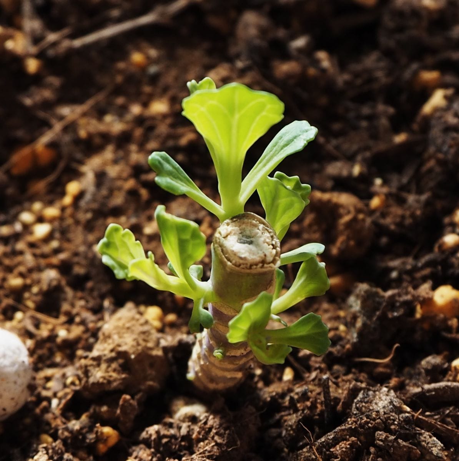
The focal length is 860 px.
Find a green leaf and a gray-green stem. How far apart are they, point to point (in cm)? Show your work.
Green leaf: pixel (231, 131), depth ~ 17.6 cm
Gray-green stem: pixel (232, 290), depth ~ 18.7 cm
Gap across the image ~ 3.4 cm
Depth gap = 18.7 - 17.6 = 1.1 cm
Distance = sqrt(gap across the image**2 + depth gap**2) = sqrt(3.4**2 + 1.1**2) = 3.6 cm
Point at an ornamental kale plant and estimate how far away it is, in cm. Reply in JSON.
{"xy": [233, 239], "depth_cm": 18.4}
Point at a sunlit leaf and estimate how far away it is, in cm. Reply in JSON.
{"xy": [277, 153], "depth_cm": 18.6}
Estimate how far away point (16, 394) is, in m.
0.22
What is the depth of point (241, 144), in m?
0.18
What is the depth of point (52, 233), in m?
0.28
